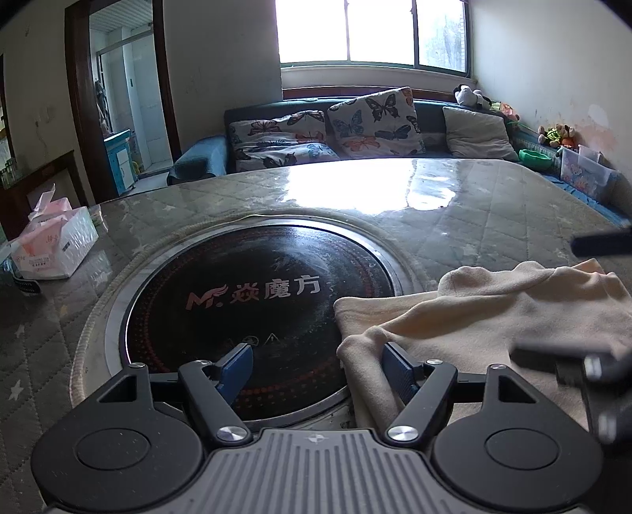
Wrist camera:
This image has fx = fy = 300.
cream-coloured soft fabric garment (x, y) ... (494, 312)
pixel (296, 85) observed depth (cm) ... 215.9
